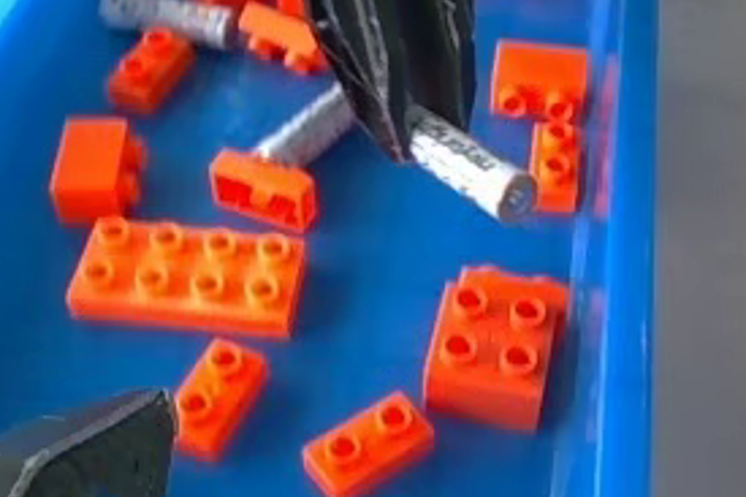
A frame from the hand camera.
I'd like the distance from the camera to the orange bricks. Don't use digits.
Twenty-nine centimetres

